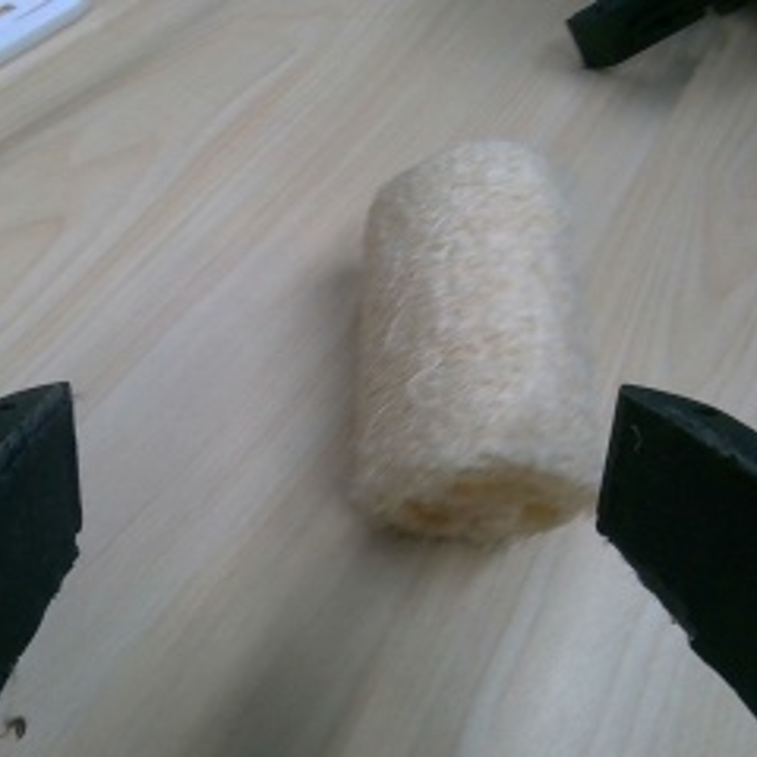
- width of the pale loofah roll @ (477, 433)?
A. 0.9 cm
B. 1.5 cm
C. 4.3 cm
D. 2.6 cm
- C
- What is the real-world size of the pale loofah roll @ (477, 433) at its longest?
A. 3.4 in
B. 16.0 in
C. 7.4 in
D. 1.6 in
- A
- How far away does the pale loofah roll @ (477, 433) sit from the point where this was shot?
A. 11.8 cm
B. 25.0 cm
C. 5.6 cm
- A
